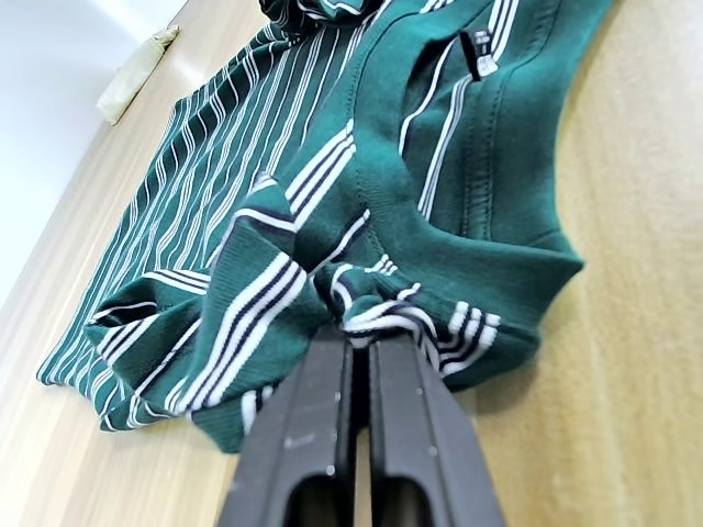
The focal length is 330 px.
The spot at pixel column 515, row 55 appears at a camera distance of 10.9 cm.
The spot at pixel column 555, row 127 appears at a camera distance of 9.5 cm.
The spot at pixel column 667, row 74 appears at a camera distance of 10.2 cm.
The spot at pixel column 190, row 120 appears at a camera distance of 33.1 cm.
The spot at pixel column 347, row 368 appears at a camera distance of 6.9 cm.
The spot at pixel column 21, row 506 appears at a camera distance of 23.5 cm.
